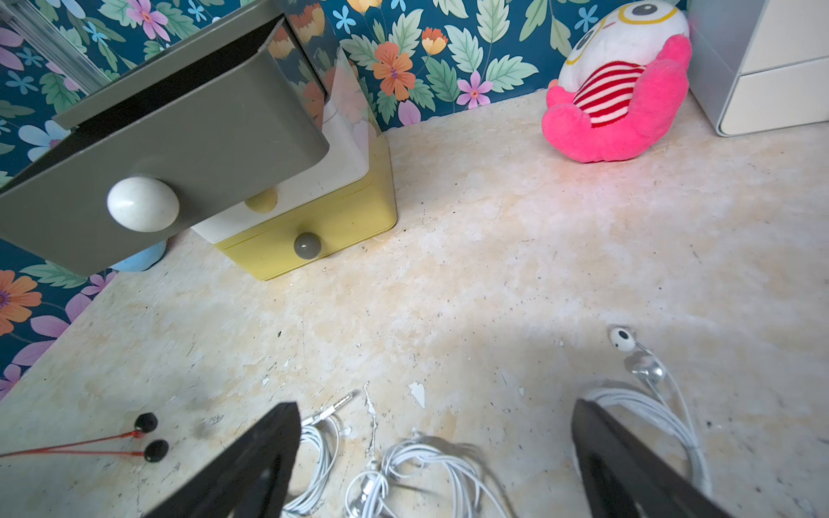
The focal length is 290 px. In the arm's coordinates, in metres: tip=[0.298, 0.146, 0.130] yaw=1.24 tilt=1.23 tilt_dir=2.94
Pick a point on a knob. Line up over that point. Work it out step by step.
Knob: pixel (142, 202)
Where the gripper would land: (497, 475)
Error right in the image ≈ -0.146 m
Error up in the image ≈ 0.097 m
Image right, in the arm's axes = (cos(yaw), sin(yaw)) = (cos(1.24), sin(1.24)) = (0.325, 0.946)
Image up, in the arm's axes = (-sin(yaw), cos(yaw)) = (-0.946, 0.325)
Move = error right * image right + error up * image up = -0.146 * (0.325, 0.946) + 0.097 * (-0.946, 0.325) = (-0.139, -0.107) m
Goal = tip + move = (0.298, 0.146) + (-0.139, -0.107) = (0.159, 0.039) m
Length of the move = sqrt((-0.139)^2 + (-0.107)^2) = 0.175 m
Already lined up (within 0.02 m)? 0.175 >= 0.02, so no
